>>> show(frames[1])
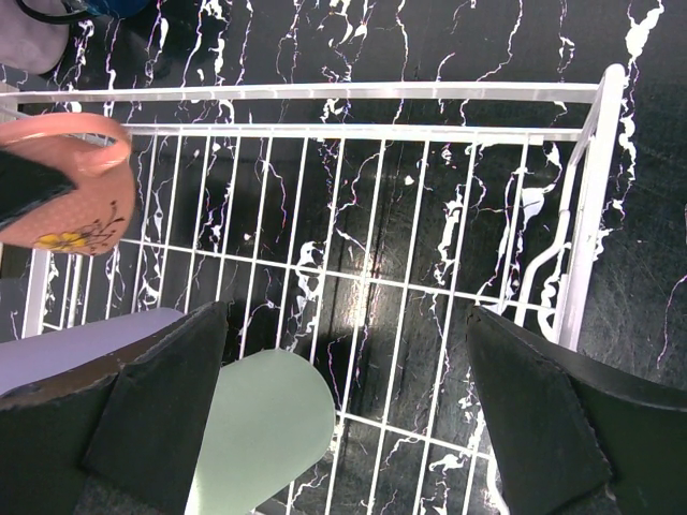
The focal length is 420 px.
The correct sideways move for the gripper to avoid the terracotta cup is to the right.
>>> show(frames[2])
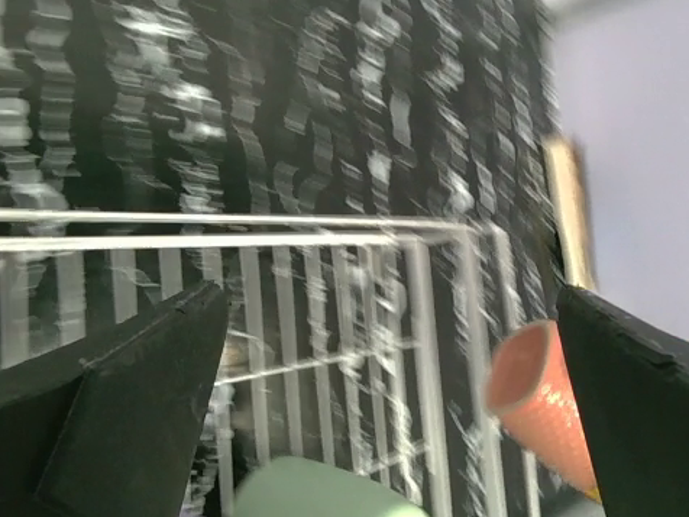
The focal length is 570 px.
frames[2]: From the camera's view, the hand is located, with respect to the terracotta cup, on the left.
